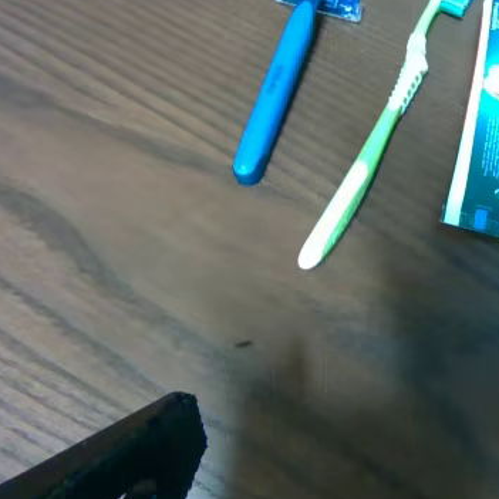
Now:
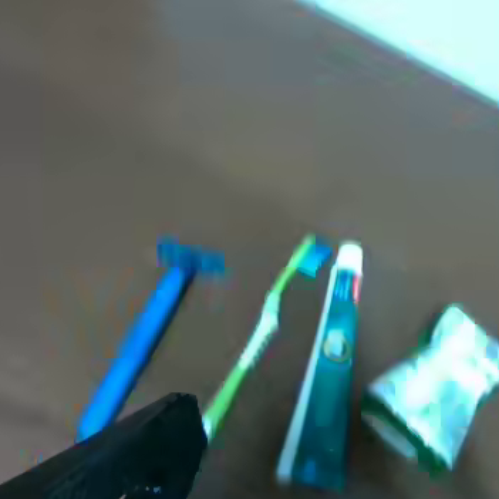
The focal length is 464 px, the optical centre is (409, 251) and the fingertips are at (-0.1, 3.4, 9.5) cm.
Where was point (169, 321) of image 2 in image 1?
[306, 62]
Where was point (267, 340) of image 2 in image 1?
[417, 81]
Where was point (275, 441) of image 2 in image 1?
[437, 190]
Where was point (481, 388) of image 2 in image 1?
out of view
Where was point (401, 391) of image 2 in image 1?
out of view
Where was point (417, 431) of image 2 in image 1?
out of view
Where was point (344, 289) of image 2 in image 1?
out of view
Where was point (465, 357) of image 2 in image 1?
out of view
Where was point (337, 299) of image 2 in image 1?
[496, 31]
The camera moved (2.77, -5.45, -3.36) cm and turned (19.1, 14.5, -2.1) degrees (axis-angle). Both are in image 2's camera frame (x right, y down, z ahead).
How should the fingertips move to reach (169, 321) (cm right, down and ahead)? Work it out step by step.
In image 1: (306, 62)
Lens distortion: small
Corrected for the turn = (306, 62) rotated by (-19.1, -14.5, 2.1) degrees = (190, 212)
Shift in y = 212 − 321 = -109 px
Pixels from centre = 212 − 251 = -39 px
Depth = (focal length × move down − pixels from centre × move ahead) / shift = (464 × (-5.45) − (-39) × (-3.36)) / (-109) = (-2528.8 − 131.04) / (-109) = -2659.84 / (-109) = 24.4 cm
Right of the camera ≈ -12.8 cm
Down from the camera ≈ 3.8 cm
Offset = (right, down, depth) − fingertips = (-12.8, 3.8, 24.4) − (-0.1, 3.4, 9.5) = (-12.7, 0.4, 14.9) cm
Between the fingers? no
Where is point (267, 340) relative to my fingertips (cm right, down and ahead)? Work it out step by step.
In image 1: (417, 81)
Lens distortion: small
Corrected for the turn = (417, 81) rotated by (-19.1, -14.5, 2.1) degrees = (303, 240)
Shift in y = 240 − 340 = -100 px
Pixels from centre = 240 − 251 = -11 px
Depth = (focal length × move down − pixels from centre × move ahead) / shift = (464 × (-5.45) − (-11) × (-3.36)) / (-100) = (-2528.8 − 36.96) / (-100) = -2565.76 / (-100) = 25.7 cm
Right of the camera = (x − centre x) × depth / focal length = (267 − 409) × 25.7 / 464 = -7.9 cm
Down from the camera = (y − centre y) × depth / focal length = (340 − 251) × 25.7 / 464 = 4.9 cm
Offset = (right, down, depth) − fingertips = (-7.9, 4.9, 25.7) − (-0.1, 3.4, 9.5) = (-7.8, 1.5, 16.2) cm
Between the fingers? no
